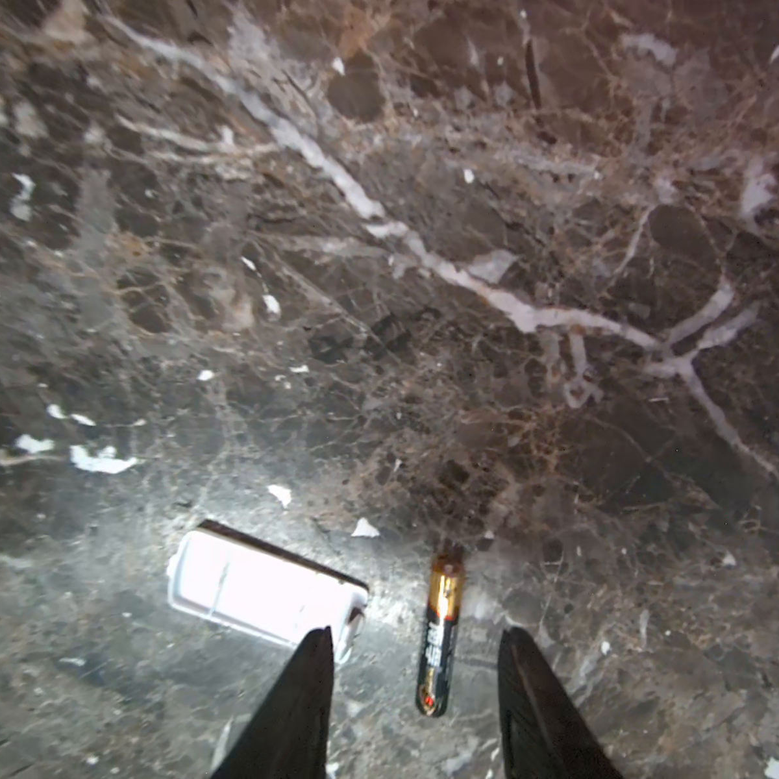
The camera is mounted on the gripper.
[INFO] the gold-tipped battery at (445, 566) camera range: 0.136 m
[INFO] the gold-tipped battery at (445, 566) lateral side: right
